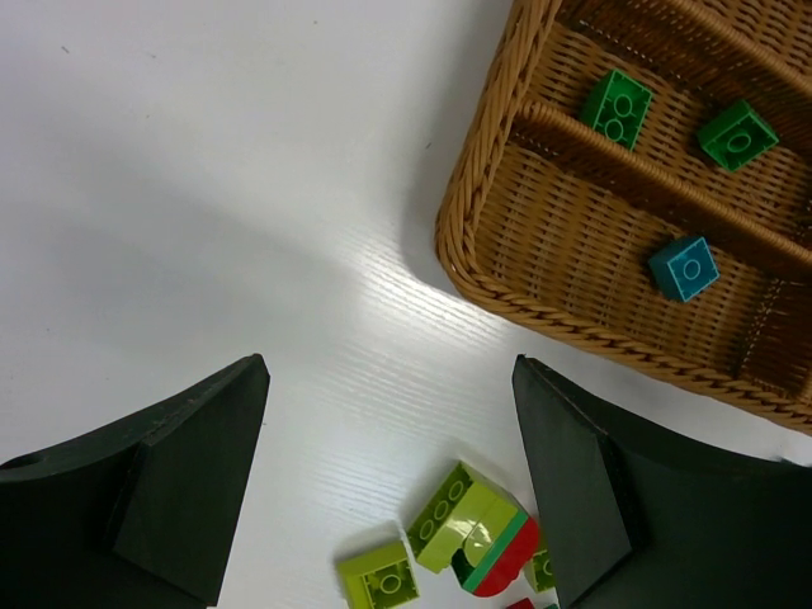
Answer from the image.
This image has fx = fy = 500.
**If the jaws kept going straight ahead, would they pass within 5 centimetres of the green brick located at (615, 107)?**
No.

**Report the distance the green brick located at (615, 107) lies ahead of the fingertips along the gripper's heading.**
20.2 centimetres.

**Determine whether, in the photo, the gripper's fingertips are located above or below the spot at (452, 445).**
Above.

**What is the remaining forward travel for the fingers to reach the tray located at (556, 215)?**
17.0 centimetres.

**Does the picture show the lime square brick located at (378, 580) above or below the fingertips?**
Below.

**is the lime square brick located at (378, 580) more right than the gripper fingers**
No.

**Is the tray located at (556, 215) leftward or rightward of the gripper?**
Right.

